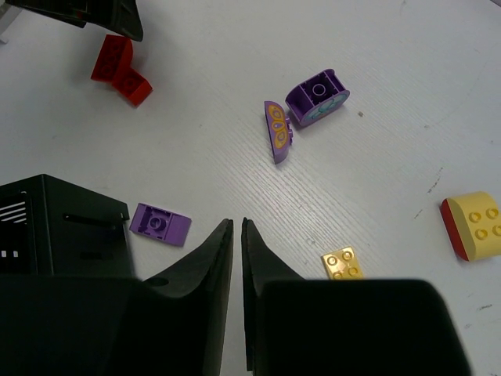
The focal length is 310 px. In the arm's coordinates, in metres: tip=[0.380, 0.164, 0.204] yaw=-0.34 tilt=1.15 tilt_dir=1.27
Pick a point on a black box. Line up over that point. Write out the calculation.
Black box: pixel (55, 228)
Spot straight below the gripper: (258, 253)
Gap right in the picture: about -0.144 m
Gap up in the picture: about 0.009 m
Picture right, in the arm's axes = (cos(yaw), sin(yaw)) = (cos(-0.34), sin(-0.34)) = (0.943, -0.333)
Picture up, in the arm's axes = (-sin(yaw), cos(yaw)) = (0.333, 0.943)
Move = gap right * picture right + gap up * picture up = -0.144 * (0.943, -0.333) + 0.009 * (0.333, 0.943) = (-0.133, 0.056) m
Goal = tip + move = (0.380, 0.164) + (-0.133, 0.056) = (0.247, 0.220) m
Length of the move = sqrt((-0.133)^2 + 0.056^2) = 0.144 m
Already lined up (within 0.02 m)? 0.144 >= 0.02, so no
